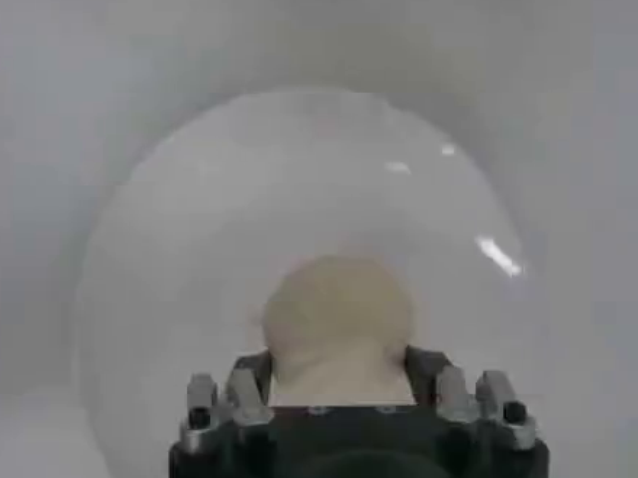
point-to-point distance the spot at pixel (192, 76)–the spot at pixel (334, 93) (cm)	9.6
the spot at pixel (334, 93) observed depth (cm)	31.9
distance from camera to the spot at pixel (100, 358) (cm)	27.1
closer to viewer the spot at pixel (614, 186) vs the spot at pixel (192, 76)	spot at pixel (192, 76)
